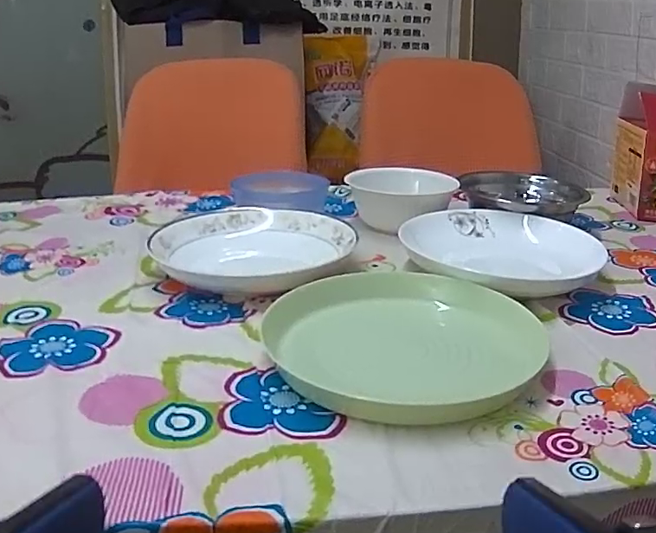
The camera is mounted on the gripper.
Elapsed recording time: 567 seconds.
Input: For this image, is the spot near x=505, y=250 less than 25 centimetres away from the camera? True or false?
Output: False
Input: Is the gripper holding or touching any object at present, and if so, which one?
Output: The gripper does not appear to be holding or touching anything.
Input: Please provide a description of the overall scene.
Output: A table covered with a brightly patterned floral cloth holds several plates and bowls, including a light green plate at the front, two white patterned dishes behind it, and a blue bowl, a white bowl and a shiny metal dish at the back. Two orange chairs stand on the far side of the table, with a yellow bag and a cardboard box behind them. A white brick-patterned wall and a red box are visible on the right.
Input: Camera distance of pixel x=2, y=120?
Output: Its depth is about 164.3 centimetres.
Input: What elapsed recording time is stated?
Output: 567 seconds.
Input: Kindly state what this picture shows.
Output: The picture shows an assortment of plates and bowls arranged on a table with a colourful floral tablecloth, with two orange chairs behind it.
